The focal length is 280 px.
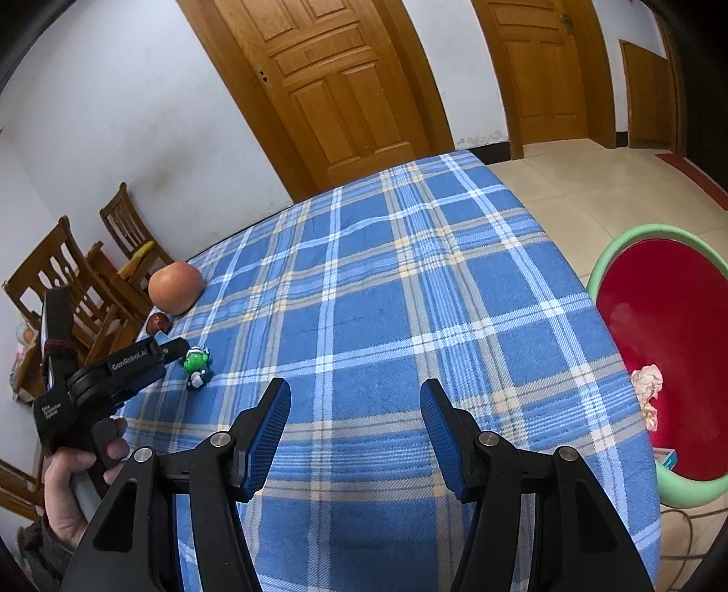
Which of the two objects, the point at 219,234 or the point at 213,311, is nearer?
the point at 213,311

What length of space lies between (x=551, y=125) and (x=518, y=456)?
2.158 meters

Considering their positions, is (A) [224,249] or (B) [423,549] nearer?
(B) [423,549]

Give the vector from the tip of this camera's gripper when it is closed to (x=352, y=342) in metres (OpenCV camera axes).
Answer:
(-0.005, -0.016, 0.059)

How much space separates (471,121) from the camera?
116.8 cm

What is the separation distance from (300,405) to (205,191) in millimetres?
1711

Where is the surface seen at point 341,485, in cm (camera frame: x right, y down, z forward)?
(-0.9, 9.2, 12.9)

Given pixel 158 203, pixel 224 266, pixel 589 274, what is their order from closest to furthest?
pixel 224 266 < pixel 589 274 < pixel 158 203

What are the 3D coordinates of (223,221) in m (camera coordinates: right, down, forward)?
(-0.855, -0.576, 1.582)

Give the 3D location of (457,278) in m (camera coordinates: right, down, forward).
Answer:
(0.070, -0.023, 0.187)

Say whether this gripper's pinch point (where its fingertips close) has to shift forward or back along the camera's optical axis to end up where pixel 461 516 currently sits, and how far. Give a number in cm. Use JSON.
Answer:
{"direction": "back", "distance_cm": 3.1}

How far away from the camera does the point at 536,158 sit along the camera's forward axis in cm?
124.4

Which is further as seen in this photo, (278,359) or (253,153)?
(253,153)

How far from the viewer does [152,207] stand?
1401 millimetres

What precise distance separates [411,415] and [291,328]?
0.120 metres

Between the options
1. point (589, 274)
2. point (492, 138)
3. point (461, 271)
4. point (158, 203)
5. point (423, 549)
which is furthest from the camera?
point (158, 203)

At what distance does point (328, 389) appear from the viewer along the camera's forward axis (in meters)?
0.172

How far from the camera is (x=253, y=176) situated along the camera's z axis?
54.67 inches

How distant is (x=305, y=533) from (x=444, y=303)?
0.163 meters

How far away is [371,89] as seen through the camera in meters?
1.221

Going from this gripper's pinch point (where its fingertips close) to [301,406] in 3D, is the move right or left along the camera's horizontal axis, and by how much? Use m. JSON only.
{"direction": "left", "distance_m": 0.037}

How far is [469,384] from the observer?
0.139 metres

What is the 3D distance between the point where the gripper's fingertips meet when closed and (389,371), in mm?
39

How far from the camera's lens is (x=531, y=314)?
0.482ft

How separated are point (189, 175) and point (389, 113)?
4.044 feet

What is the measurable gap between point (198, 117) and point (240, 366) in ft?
5.155

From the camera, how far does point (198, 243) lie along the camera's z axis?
167.8cm
